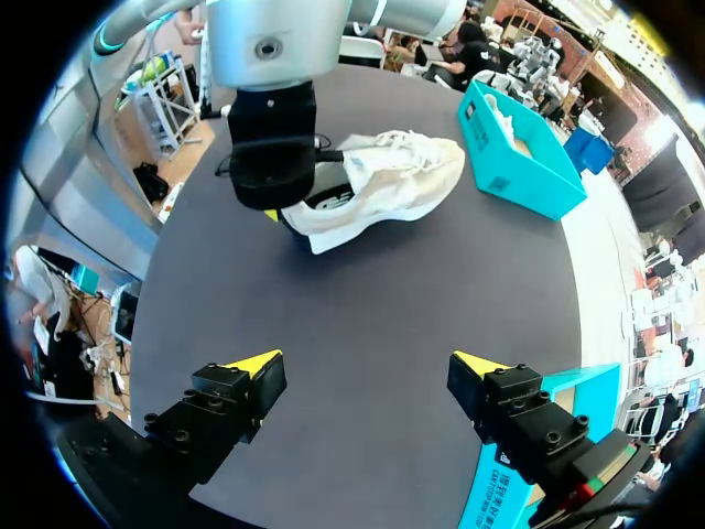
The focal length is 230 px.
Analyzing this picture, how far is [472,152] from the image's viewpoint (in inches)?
19.33

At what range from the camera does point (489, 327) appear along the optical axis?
14.00 inches

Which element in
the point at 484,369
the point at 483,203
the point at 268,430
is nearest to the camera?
the point at 484,369

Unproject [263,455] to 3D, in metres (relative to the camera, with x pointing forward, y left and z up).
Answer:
(0.234, 0.153, -0.271)

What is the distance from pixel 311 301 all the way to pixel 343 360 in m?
0.097

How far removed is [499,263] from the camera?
15.92 inches

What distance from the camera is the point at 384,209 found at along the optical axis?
0.945 feet

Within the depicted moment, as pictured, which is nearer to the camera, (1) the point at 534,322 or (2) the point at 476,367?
(2) the point at 476,367

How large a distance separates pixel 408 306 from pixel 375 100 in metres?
0.577

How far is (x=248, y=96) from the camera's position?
0.381 feet

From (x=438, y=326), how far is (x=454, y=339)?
35 millimetres

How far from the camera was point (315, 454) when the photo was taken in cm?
25.0

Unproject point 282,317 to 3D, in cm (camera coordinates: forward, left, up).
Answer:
(31.2, 12.2, -6.7)

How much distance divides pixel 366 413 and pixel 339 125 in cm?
58.4

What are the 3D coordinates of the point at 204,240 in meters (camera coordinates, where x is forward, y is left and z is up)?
(0.329, 0.285, 0.053)

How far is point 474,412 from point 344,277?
28.8cm

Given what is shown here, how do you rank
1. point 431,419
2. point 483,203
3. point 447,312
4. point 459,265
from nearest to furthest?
point 431,419
point 447,312
point 459,265
point 483,203

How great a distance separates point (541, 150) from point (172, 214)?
1.028 m

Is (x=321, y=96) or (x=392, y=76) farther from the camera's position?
(x=392, y=76)

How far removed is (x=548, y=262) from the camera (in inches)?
17.09

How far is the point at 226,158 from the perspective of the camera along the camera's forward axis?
39.1cm

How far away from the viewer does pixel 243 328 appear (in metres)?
0.297

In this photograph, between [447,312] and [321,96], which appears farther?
[321,96]
